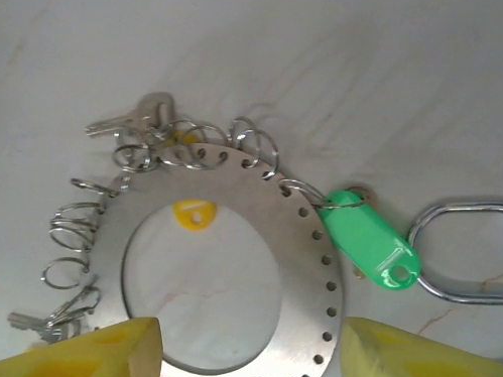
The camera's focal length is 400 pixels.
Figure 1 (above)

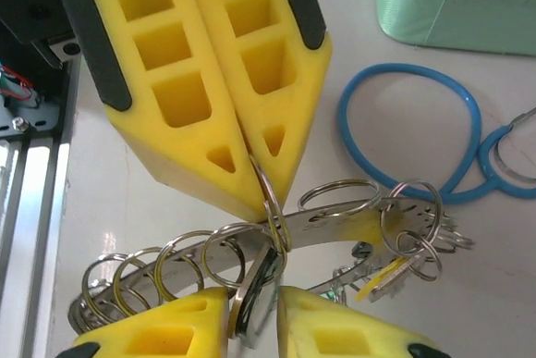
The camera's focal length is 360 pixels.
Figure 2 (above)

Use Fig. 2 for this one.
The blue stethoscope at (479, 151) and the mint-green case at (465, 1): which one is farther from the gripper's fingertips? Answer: The mint-green case.
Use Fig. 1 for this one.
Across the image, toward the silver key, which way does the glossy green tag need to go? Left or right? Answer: Left.
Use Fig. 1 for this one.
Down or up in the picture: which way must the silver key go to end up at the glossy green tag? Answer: Down.
